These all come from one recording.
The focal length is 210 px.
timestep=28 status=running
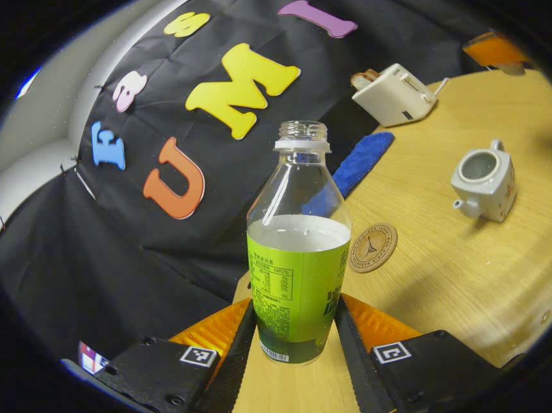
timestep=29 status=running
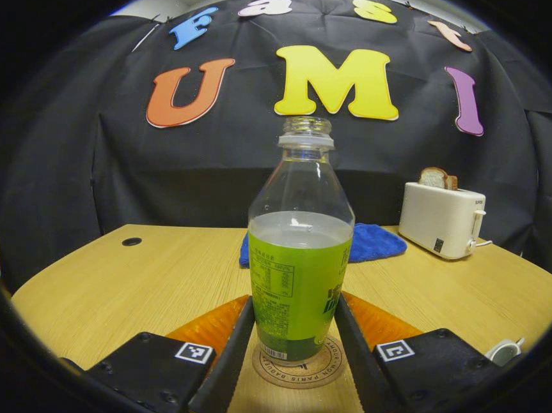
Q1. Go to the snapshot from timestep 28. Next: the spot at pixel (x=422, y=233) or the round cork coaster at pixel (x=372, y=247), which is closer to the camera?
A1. spot at pixel (x=422, y=233)

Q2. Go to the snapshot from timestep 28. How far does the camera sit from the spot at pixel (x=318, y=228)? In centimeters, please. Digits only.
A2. 9.5

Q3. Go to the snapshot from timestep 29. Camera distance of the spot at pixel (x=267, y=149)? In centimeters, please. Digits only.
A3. 48.2

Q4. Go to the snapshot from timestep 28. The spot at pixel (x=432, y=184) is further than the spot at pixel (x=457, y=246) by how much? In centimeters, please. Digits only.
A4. 9.4

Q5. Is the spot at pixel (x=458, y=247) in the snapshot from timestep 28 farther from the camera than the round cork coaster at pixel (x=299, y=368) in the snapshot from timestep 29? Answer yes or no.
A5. yes

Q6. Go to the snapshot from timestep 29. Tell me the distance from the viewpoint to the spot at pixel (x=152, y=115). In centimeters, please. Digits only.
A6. 49.3

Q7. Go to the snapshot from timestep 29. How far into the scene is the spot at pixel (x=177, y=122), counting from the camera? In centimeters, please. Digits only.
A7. 49.4

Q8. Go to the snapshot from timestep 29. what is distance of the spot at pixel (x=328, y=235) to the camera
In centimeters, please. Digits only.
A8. 9.3

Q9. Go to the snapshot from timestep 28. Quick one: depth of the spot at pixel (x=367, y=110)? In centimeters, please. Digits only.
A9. 48.5

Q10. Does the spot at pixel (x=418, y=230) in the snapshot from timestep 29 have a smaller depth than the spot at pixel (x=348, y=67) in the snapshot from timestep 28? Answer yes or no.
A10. yes

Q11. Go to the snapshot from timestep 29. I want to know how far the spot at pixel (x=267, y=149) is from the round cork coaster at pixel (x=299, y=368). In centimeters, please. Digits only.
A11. 48.1

